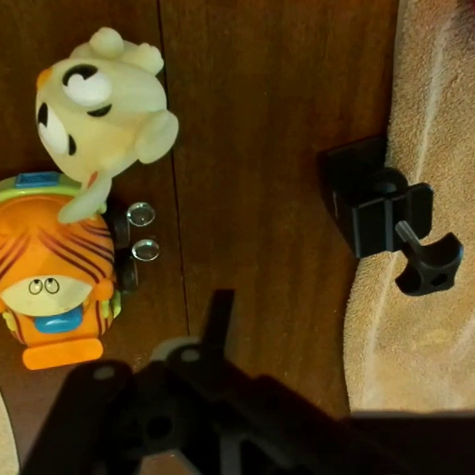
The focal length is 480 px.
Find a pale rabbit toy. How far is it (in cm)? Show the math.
Pixel: (105, 121)
Edges: (39, 136), (165, 107)
Span in pixels = √((165 − 39)² + (136 − 107)²) = 129 px
True span ≈ 5.2 cm
Distance = focal length × true span / span in pixels = 480 × 5.2 / 129 = 19.3 cm
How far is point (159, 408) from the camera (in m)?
0.112
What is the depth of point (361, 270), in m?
0.433
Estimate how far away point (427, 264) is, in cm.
26.6
